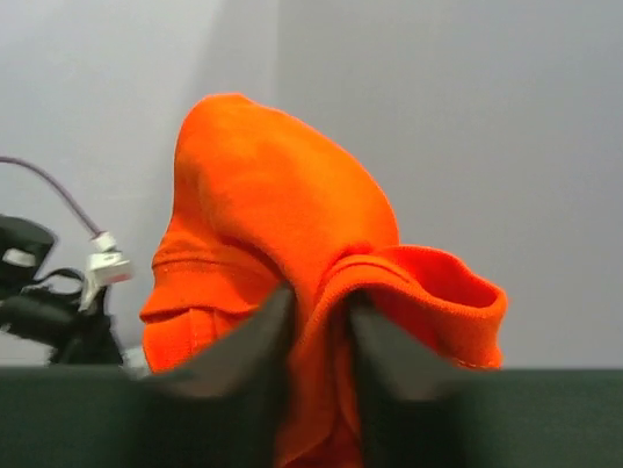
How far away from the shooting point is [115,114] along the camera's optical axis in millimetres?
817

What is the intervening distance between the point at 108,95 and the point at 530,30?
676 millimetres

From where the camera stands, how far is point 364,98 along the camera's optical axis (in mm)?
779

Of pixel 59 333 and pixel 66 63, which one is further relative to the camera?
pixel 66 63

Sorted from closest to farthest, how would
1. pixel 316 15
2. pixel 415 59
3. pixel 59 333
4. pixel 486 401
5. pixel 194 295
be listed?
pixel 486 401 → pixel 194 295 → pixel 59 333 → pixel 415 59 → pixel 316 15

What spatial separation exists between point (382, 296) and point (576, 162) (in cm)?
49.6

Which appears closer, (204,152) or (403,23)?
(204,152)

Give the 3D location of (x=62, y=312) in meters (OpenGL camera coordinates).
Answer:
(-0.275, -0.087, -0.507)

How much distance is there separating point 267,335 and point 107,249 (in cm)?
49.6

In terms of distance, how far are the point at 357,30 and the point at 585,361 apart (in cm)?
60.0

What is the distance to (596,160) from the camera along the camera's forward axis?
1.623 ft

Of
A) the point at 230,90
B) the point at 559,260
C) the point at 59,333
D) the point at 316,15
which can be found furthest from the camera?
the point at 230,90

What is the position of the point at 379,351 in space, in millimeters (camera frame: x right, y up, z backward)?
(13, -23, -88)

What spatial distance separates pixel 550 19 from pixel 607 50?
0.08 metres

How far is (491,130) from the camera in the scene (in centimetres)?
59.6

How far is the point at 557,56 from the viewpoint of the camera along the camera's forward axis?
50.7cm

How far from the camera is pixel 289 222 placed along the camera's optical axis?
136 mm

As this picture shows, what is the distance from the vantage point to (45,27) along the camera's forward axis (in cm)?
75.7

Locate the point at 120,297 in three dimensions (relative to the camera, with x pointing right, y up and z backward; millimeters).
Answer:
(-395, -132, -947)

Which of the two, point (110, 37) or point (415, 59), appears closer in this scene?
point (415, 59)

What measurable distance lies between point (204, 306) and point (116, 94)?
78.1 centimetres

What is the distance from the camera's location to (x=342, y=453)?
0.410 ft

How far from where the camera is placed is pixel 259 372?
3.12 inches
